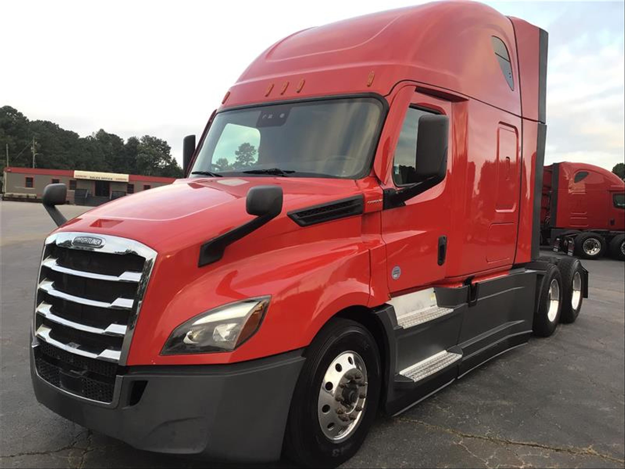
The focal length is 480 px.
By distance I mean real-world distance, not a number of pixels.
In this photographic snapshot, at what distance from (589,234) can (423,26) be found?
16.8 metres

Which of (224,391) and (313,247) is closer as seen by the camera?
(224,391)

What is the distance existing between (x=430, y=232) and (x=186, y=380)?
232 cm

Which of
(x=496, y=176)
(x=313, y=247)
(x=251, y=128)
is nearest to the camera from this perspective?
(x=313, y=247)

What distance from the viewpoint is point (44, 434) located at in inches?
131

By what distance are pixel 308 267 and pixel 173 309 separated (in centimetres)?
79

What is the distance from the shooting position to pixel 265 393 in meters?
2.56

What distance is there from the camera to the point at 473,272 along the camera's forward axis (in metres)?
4.60

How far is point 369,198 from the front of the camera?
331cm

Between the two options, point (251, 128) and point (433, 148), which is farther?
point (251, 128)

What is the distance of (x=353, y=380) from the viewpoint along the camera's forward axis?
3104 millimetres

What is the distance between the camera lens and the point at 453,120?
4273mm

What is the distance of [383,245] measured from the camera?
3.39 meters

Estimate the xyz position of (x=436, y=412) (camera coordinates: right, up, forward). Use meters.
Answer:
(1.01, -1.46, 3.92)

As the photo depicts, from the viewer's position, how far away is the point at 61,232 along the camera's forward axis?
291 centimetres

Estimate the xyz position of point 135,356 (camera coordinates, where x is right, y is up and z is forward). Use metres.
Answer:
(-0.91, -0.63, 2.46)

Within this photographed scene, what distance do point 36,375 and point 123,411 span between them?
2.77 ft

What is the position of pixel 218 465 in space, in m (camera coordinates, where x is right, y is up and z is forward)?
(-0.59, -1.44, 2.98)

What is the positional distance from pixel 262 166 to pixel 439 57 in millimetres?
1800

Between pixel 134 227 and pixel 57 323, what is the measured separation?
77cm

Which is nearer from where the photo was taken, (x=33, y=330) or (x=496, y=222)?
(x=33, y=330)

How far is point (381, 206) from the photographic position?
11.2 feet

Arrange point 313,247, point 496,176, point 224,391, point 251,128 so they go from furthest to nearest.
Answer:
point 496,176
point 251,128
point 313,247
point 224,391
